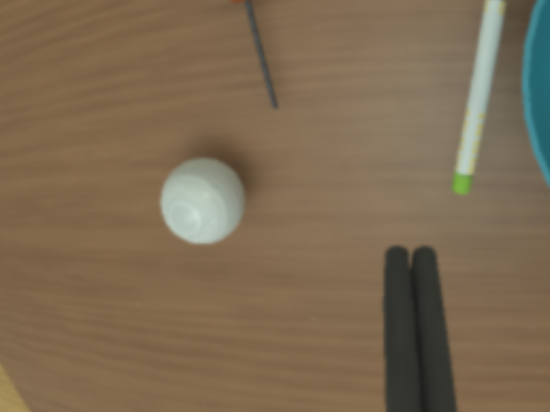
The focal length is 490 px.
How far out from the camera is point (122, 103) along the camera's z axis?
1.157 ft

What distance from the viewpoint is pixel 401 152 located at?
29.6cm

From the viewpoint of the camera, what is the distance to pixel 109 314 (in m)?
0.466

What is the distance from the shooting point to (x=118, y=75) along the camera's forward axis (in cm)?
34.4

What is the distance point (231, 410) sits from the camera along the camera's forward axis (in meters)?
0.470

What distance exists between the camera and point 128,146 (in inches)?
14.45

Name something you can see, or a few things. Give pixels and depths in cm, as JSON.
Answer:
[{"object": "ball", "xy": [203, 201], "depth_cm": 30.0}, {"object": "marker", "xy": [480, 88], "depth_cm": 25.1}]
